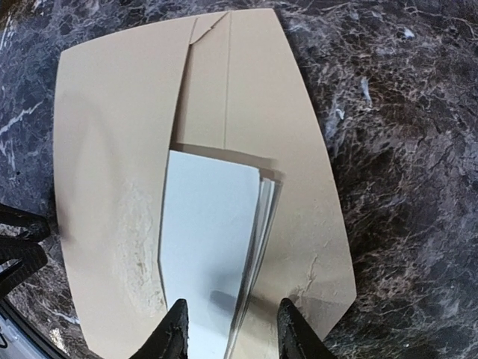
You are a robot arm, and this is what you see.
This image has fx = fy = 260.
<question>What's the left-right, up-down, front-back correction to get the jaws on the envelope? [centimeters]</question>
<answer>Move the gripper 0.9 cm to the left, 8.0 cm up and 4.2 cm forward.</answer>
